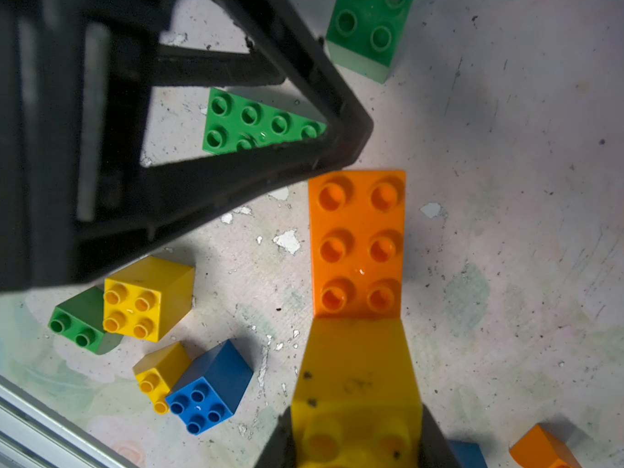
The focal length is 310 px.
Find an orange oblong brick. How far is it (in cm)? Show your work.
Position in the image: (358, 200)
Opposite edges: (357, 171), (357, 317)
Span in the image = 317 - 171 = 146 px
True span ≈ 4.7 cm
Depth = focal length × true span / span in the image = 310 × 4.7 / 146 = 10.0 cm
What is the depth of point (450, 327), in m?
0.22
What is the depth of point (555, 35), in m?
0.17
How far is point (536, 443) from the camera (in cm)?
23.2
